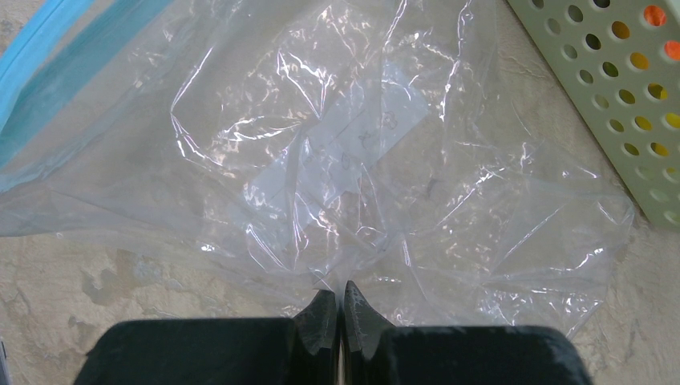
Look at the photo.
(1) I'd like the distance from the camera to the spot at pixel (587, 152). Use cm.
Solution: around 20.0 centimetres
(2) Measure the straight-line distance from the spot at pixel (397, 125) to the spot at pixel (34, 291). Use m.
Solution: around 0.226 metres
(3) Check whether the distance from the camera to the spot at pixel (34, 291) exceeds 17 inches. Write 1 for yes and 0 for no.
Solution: 0
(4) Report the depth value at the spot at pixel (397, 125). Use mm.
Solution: around 193 millimetres
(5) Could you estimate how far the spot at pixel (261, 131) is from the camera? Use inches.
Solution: around 7.5 inches
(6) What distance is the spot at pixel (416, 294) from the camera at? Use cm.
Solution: around 20.4 centimetres
